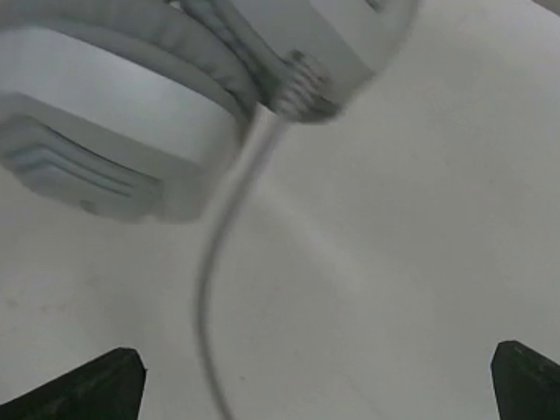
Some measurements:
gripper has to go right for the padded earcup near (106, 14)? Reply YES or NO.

NO.

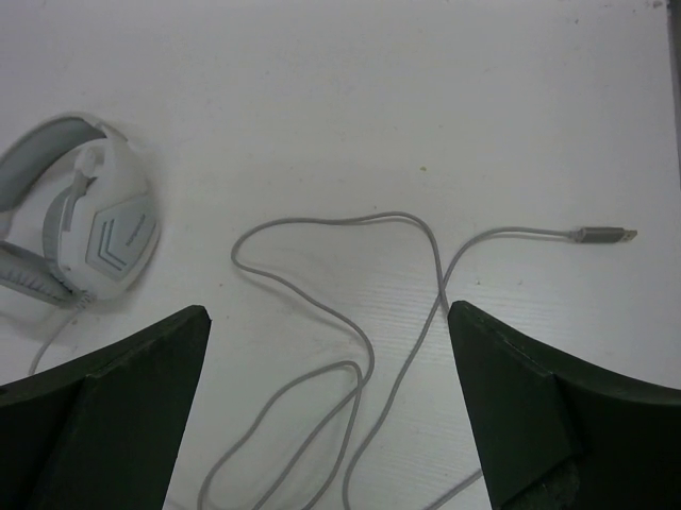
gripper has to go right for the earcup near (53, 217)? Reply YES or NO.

NO.

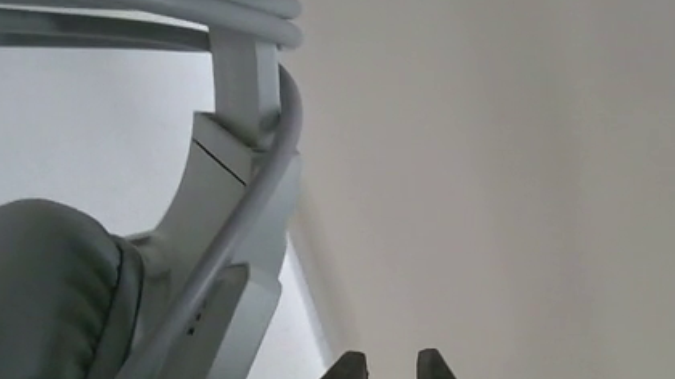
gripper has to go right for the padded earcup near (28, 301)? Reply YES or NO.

NO.

